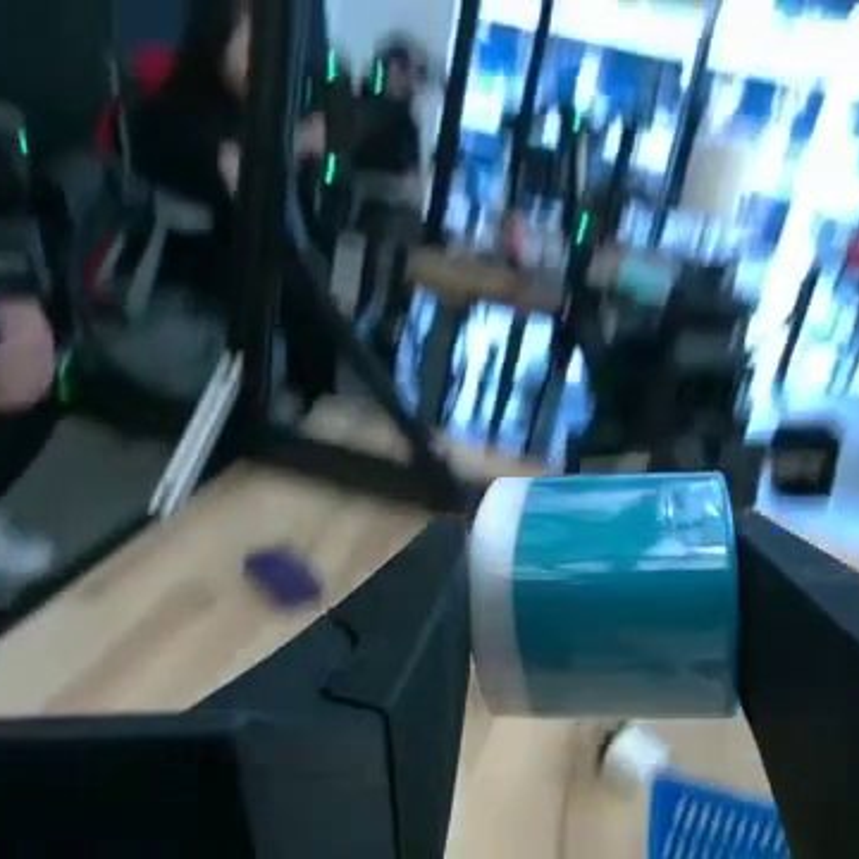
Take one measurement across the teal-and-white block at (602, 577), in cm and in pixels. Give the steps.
Actual size ≈ 3.2 cm
Endpoints: (602, 476), (602, 717)
Size in pixels = 717 − 476 = 241 px
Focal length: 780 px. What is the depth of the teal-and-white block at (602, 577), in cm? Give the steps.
Depth = focal length × actual size ÷ size in pixels = 780 × 3.2 ÷ 241 = 10.4 cm
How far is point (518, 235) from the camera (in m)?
2.135
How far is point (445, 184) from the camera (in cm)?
256.4
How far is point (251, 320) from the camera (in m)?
0.714
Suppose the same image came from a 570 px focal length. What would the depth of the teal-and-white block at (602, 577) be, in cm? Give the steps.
Depth = focal length × actual size ÷ size in pixels = 570 × 3.2 ÷ 241 = 7.6 cm
